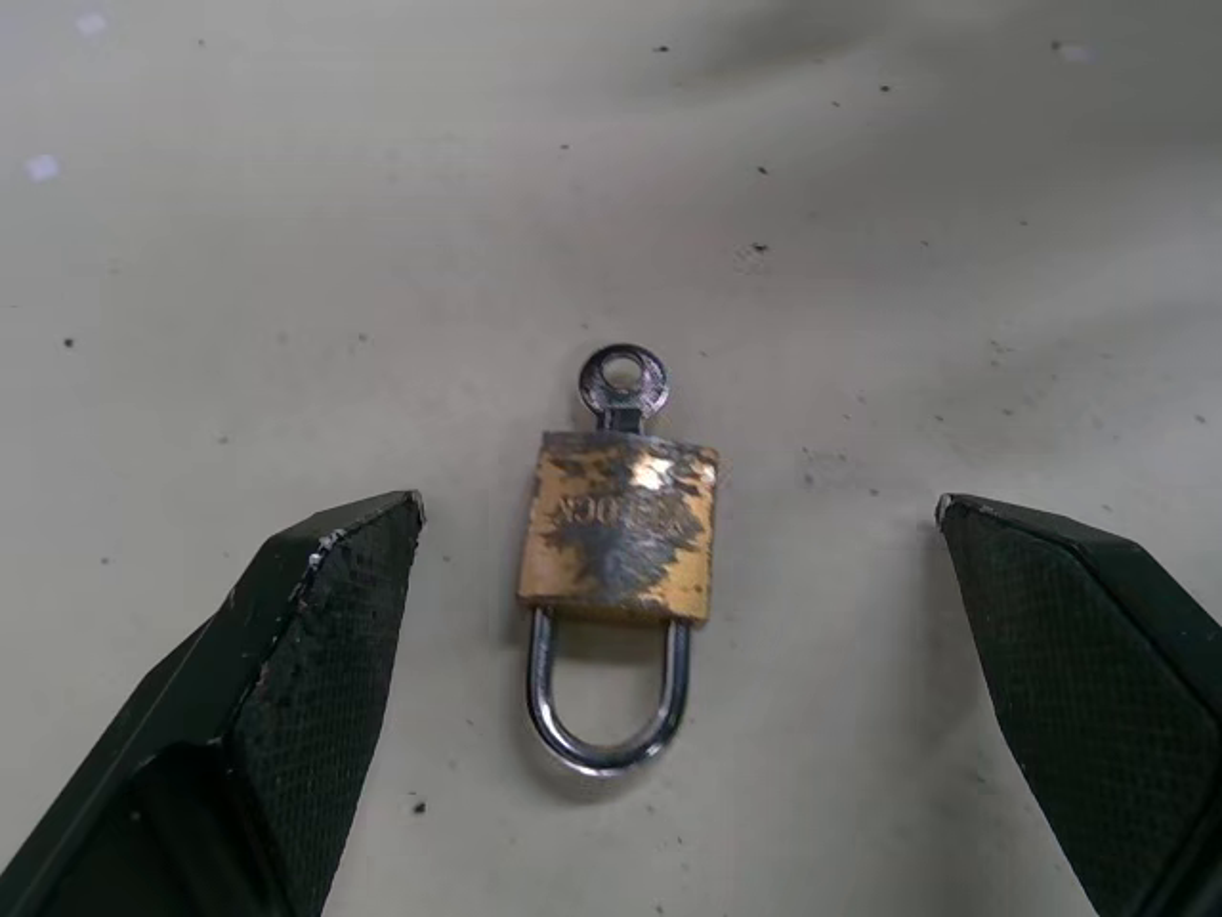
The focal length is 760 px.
Range to the brass padlock @ (617, 553)?
Answer:
94 mm
Does the brass padlock @ (617, 553) measure less than 40 mm from side to side? Reply YES or NO.
Answer:
YES
Report the longest visible dimension of the brass padlock @ (617, 553).
Answer:
59 mm
